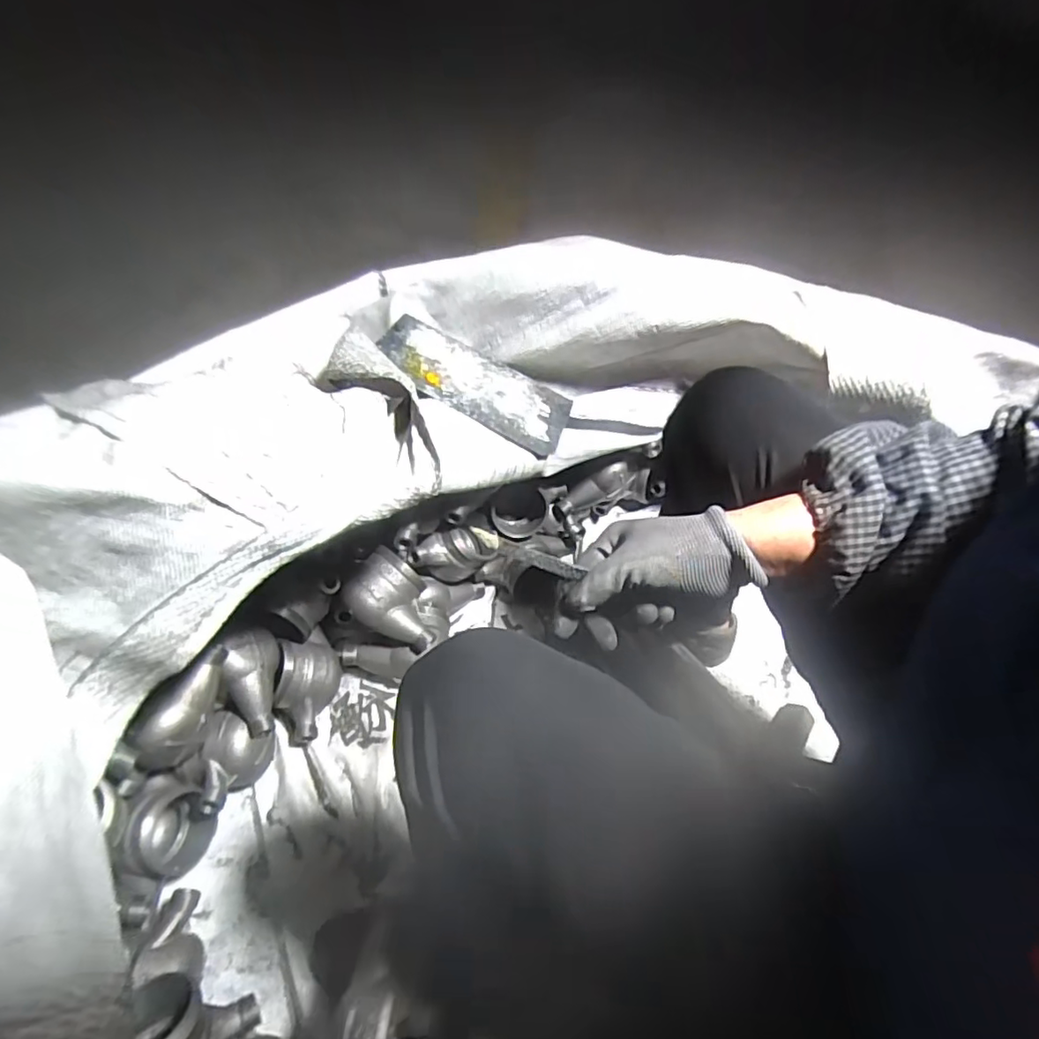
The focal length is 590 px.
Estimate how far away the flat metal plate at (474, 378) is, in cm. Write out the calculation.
Opposite edges: (381, 337), (562, 434)
Physical size ≈ 24.5 cm
Apparent size = √((562 - 381)² + (434 - 337)²) = 205 px
Distance from the camera = focal length · physical size / apparent size = 590 · 24.5 / 205 = 70.5 cm
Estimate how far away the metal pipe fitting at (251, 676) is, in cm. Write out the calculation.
Opposite edges: (260, 628), (253, 737)
Physical size ≈ 11.9 cm
Apparent size = √((260 - 253)² + (737 - 628)²) = 109 px
Distance from the camera = focal length · physical size / apparent size = 590 · 11.9 / 109 = 64.4 cm
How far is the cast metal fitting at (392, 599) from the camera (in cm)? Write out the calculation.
Opposite edges: (350, 577), (432, 644)
Physical size ≈ 12.5 cm
Apparent size = √((432 - 350)² + (644 - 577)²) = 106 px
Distance from the camera = focal length · physical size / apparent size = 590 · 12.5 / 106 = 69.6 cm
